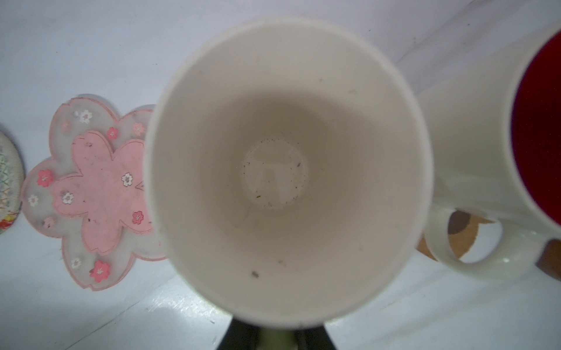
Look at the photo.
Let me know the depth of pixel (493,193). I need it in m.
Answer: 0.081 m or so.
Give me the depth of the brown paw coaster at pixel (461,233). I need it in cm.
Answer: Somewhere near 15.1 cm.
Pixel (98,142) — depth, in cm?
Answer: About 17.0 cm from the camera.
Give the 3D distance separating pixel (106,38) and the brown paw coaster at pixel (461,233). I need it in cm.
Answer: Straight line: 32.8 cm.
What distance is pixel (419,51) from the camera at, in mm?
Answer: Estimated at 157 mm.
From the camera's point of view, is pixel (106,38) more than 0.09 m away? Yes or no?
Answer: Yes
